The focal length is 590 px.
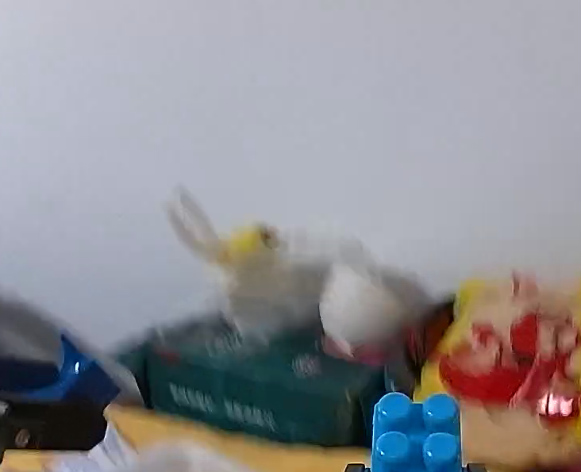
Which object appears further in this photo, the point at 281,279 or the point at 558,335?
the point at 281,279

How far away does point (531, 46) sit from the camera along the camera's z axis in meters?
0.574

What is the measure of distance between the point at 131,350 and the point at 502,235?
18.08 inches

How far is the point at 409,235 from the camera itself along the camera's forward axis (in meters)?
0.679

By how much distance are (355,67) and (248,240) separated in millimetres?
239

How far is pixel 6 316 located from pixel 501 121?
95.9 centimetres

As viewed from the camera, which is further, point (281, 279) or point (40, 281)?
point (40, 281)

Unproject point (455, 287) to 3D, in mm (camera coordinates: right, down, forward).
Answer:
(190, 58, 662)

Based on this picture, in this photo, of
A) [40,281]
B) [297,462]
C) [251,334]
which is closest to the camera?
[297,462]

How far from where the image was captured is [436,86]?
633 millimetres

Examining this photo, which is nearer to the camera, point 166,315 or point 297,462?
point 297,462

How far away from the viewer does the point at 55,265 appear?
970 millimetres

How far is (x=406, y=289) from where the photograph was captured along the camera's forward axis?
644 millimetres

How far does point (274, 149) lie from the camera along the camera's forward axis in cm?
74.2

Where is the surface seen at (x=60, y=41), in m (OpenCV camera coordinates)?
(-0.376, -0.318, 0.868)

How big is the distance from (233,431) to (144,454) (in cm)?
26.3

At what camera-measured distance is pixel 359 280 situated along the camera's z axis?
0.610 meters

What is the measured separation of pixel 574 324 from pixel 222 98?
520mm

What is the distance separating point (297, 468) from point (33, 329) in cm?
75.5

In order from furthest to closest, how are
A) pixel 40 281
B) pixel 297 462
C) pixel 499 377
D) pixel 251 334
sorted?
pixel 40 281 → pixel 251 334 → pixel 297 462 → pixel 499 377

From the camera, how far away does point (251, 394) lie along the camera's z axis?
0.586 metres

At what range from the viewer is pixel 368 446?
54.7 cm

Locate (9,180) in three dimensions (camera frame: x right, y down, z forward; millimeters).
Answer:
(-510, -116, 983)
